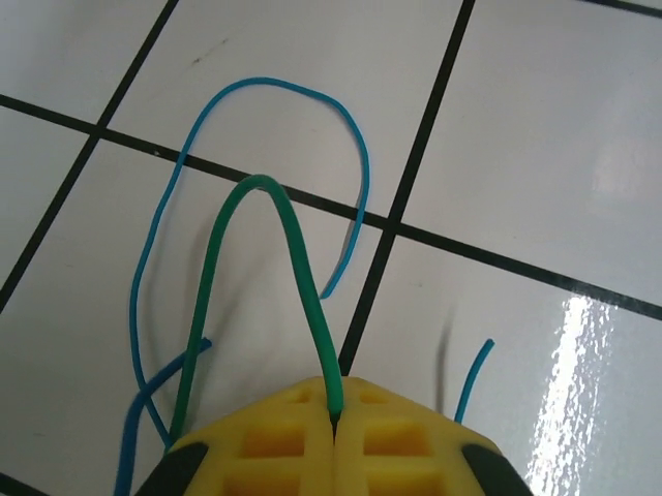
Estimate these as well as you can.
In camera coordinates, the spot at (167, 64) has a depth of 13.8 centimetres.
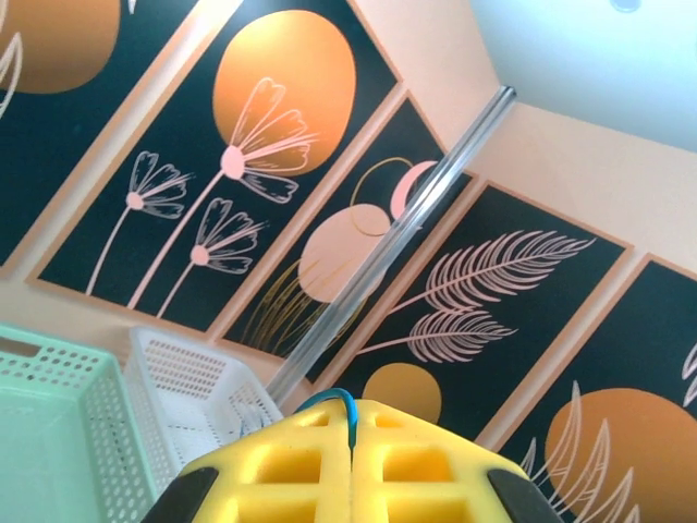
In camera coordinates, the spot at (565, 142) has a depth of 89.4 centimetres.
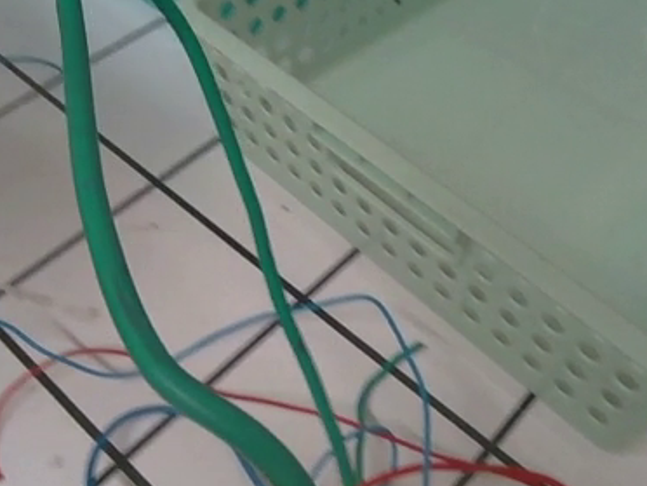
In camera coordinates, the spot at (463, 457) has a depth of 25.8 centimetres.
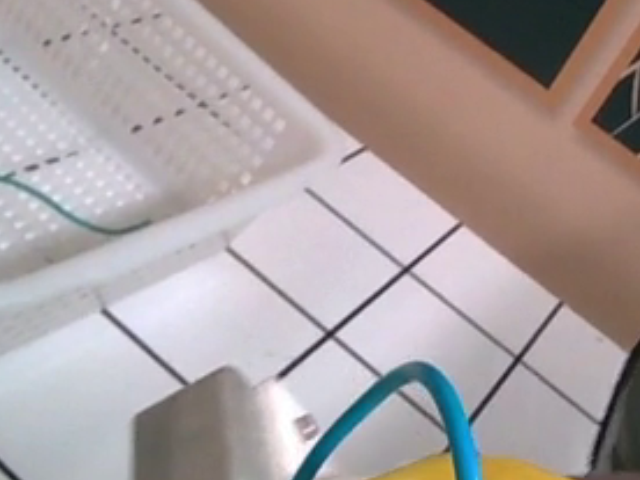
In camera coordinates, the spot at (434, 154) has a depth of 79.1 centimetres.
